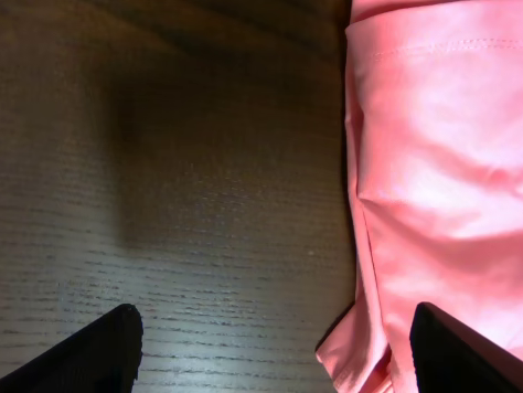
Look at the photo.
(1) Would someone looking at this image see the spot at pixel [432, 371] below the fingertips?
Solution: Yes
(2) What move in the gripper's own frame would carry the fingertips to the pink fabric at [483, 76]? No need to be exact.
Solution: Right by 9 cm, up by 5 cm and forward by 9 cm
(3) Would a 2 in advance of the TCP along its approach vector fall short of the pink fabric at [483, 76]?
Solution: Yes
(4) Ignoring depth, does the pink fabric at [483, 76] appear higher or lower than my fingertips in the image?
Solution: Higher
